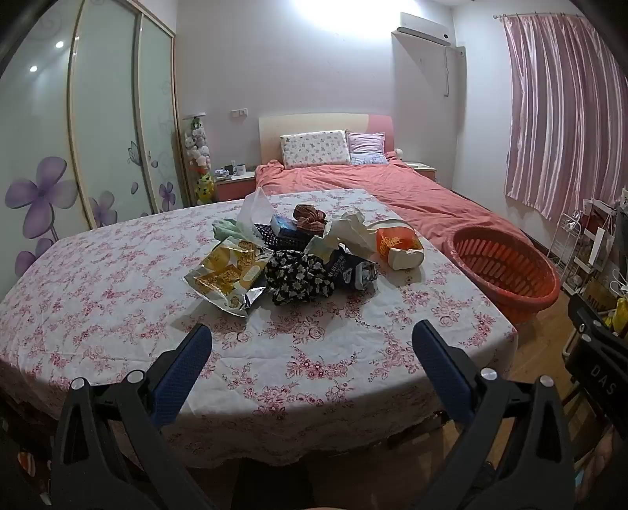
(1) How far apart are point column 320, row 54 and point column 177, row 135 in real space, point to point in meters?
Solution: 1.76
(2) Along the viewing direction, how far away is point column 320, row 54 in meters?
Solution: 1.95
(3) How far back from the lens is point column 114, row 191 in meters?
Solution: 1.10
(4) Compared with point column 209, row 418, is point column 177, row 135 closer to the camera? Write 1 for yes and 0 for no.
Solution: 0
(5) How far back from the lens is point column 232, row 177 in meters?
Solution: 2.22
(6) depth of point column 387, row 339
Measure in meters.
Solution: 0.23
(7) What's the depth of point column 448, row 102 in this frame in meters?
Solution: 2.39
